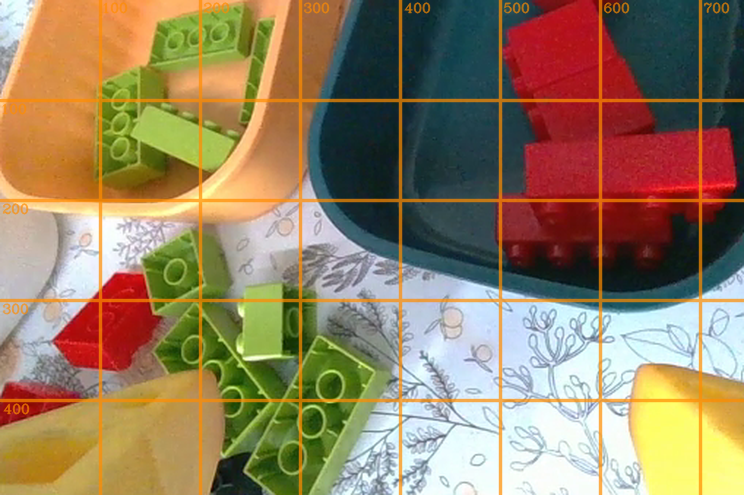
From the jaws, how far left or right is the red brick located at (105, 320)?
Close to 15.4 cm to the left.
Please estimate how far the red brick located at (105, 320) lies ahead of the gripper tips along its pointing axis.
15.5 cm ahead.
